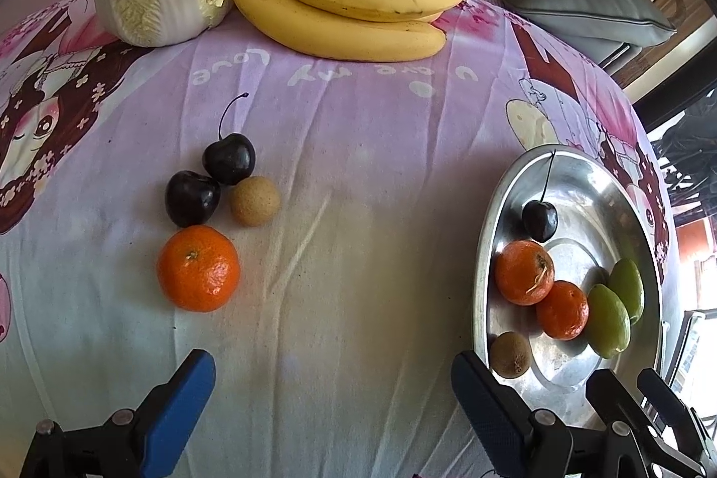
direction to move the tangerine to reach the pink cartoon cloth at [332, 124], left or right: right
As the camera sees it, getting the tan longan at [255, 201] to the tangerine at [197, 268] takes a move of 0.8 inches left, 1.3 inches down and 0.8 inches back.
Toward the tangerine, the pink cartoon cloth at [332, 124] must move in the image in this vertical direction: down.
